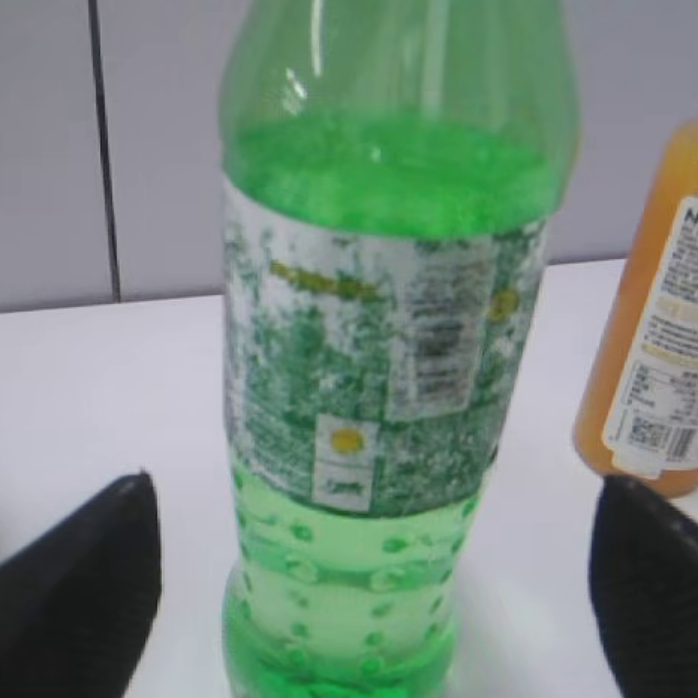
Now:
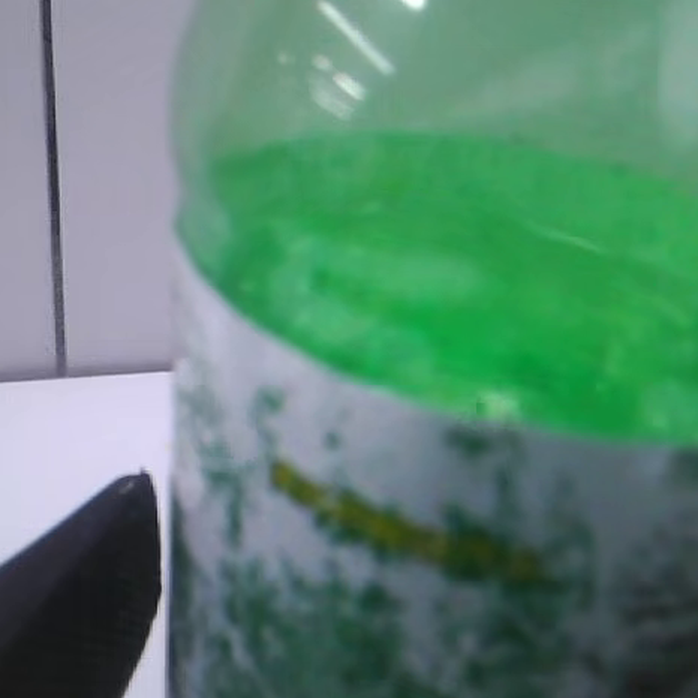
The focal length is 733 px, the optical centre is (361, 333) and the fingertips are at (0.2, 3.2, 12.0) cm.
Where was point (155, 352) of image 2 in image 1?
[183, 284]
